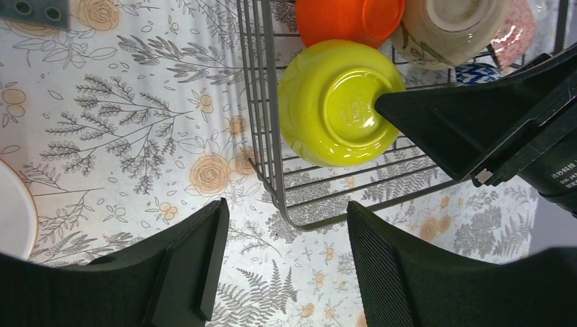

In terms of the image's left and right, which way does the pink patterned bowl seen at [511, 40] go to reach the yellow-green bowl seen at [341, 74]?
left
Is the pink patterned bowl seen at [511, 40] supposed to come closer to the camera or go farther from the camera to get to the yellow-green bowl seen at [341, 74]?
closer
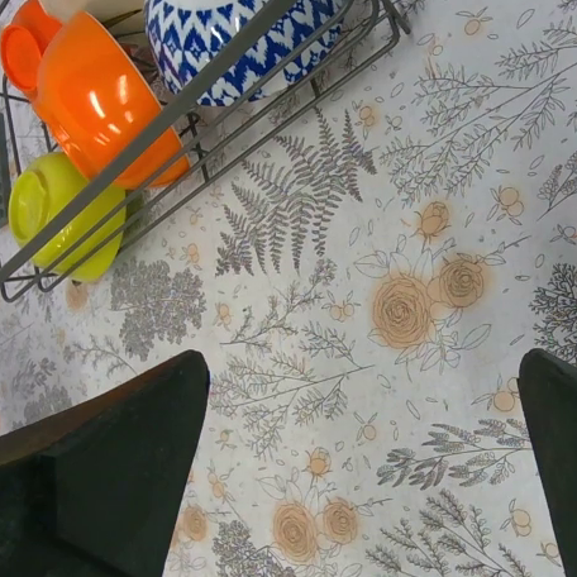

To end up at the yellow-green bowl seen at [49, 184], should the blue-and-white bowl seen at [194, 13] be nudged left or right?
left
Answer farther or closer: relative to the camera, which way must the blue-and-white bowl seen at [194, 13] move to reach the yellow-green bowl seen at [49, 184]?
farther
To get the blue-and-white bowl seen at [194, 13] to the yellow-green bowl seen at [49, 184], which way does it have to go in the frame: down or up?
down
